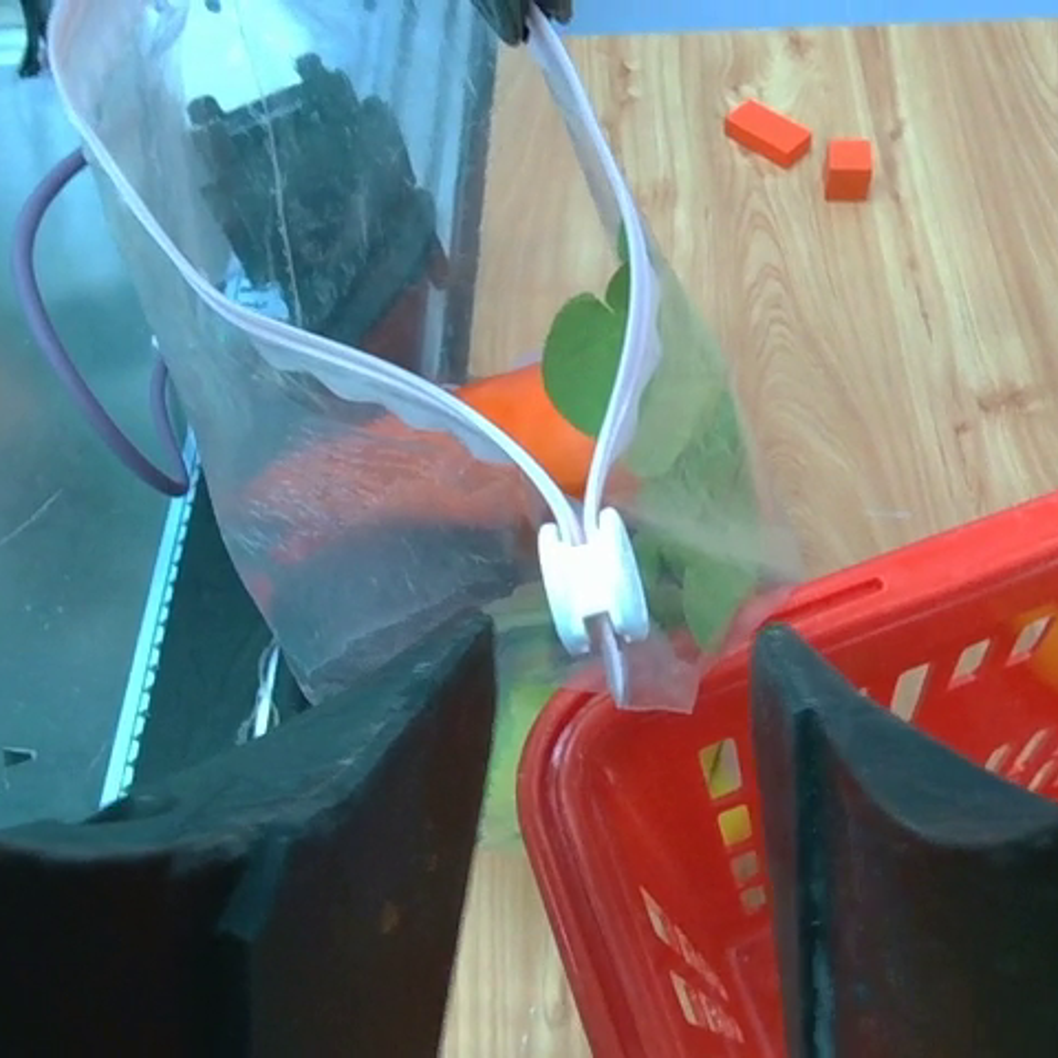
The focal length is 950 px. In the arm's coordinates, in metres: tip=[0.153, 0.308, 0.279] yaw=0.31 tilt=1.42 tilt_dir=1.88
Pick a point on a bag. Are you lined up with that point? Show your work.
Bag: pixel (567, 508)
Spot straight below the gripper: (620, 637)
Gap right in the picture ≈ -0.006 m
Gap up in the picture ≈ 0.005 m
Picture right, in the arm's axes = (cos(yaw), sin(yaw)) = (cos(0.31), sin(0.31)) = (0.952, 0.305)
Picture up, in the arm's axes = (-sin(yaw), cos(yaw)) = (-0.305, 0.952)
Move = gap right · picture right + gap up · picture up = -0.006 · (0.952, 0.305) + 0.005 · (-0.305, 0.952) = (-0.007, 0.003) m
Goal = tip + move = (0.153, 0.308) + (-0.007, 0.003) = (0.146, 0.311) m
Length of the move = √((-0.007)² + 0.003²) = 0.008 m
Lined up (within 0.02 m)? 0.008 < 0.02, so yes
